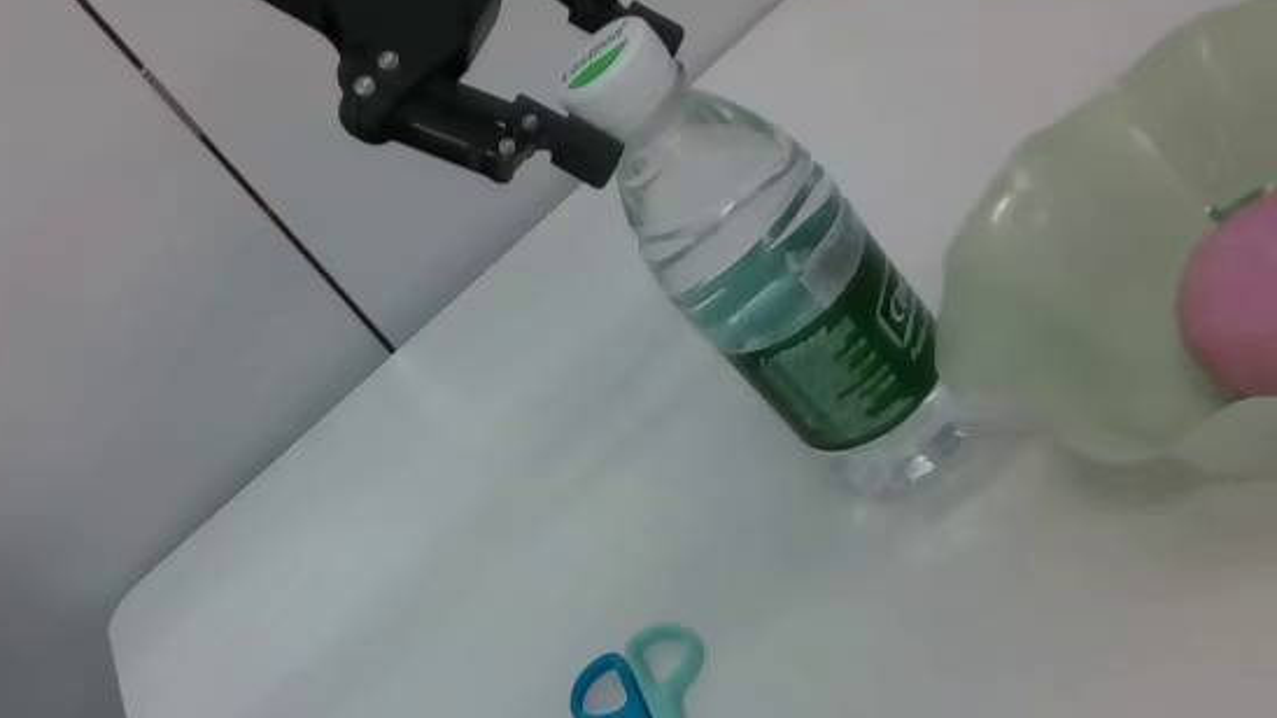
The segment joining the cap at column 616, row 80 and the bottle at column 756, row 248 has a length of 64mm.
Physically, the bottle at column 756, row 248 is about 171mm in length.
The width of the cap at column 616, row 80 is 29mm.
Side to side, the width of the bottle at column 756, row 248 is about 58mm.
